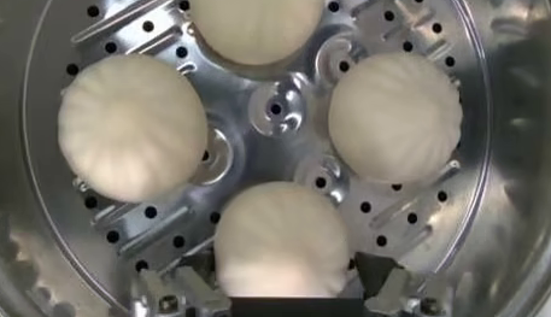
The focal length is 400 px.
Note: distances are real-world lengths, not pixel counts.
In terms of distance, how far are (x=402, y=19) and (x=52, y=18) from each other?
206 millimetres

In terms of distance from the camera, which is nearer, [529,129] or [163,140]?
[163,140]

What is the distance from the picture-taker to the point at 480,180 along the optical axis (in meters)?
0.253

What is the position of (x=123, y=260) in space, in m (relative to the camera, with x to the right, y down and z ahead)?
(-0.086, 0.058, 0.223)

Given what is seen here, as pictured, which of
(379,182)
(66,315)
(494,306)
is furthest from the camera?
(379,182)

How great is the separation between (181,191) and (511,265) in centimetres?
17.9

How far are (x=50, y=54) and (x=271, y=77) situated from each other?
0.124 metres

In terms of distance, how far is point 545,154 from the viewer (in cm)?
20.5

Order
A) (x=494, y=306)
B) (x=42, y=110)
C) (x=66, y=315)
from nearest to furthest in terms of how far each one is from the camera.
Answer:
(x=66, y=315)
(x=494, y=306)
(x=42, y=110)

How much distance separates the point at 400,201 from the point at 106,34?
20.2 centimetres

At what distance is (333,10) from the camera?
250 mm

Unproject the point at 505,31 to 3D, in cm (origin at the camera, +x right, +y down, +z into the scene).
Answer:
(12.8, -7.0, 22.5)

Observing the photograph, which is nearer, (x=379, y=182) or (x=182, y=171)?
(x=182, y=171)

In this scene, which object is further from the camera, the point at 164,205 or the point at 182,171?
the point at 164,205

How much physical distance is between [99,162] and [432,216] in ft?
0.651

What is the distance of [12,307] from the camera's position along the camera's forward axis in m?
0.147

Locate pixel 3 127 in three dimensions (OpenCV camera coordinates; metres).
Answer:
(-0.131, -0.015, 0.189)

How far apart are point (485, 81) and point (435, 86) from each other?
2.02 inches

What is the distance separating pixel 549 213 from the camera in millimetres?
196

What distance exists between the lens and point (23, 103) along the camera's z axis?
8.16 inches

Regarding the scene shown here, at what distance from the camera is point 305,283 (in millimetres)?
219

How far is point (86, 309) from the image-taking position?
0.191 metres

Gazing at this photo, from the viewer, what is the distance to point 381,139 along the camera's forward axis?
0.724 feet
